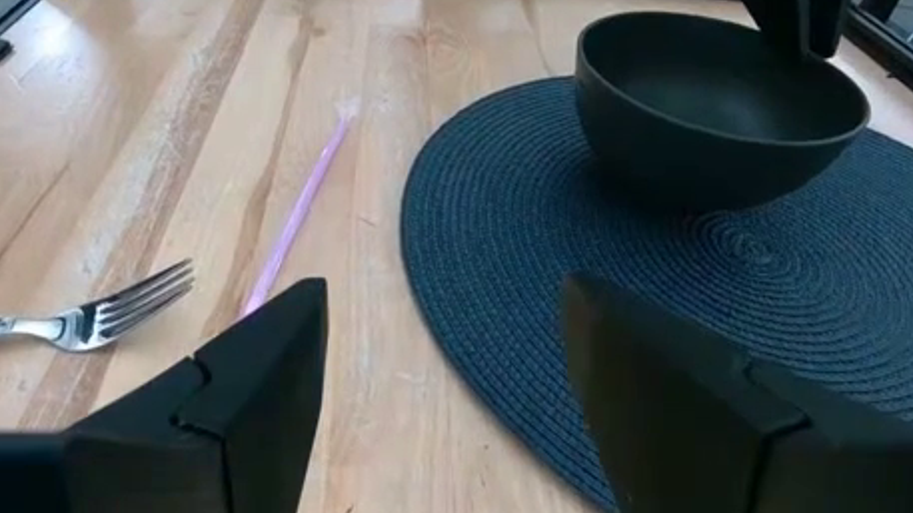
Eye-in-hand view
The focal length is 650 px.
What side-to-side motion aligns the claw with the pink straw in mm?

Left by 63 mm

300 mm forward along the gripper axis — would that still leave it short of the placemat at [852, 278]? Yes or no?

No

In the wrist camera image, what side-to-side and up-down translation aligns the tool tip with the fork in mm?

Left by 134 mm, then down by 99 mm

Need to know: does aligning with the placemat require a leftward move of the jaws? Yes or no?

No

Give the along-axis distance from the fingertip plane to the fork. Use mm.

145 mm

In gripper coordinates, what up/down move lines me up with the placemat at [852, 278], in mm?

Down by 106 mm

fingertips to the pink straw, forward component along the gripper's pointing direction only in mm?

180 mm

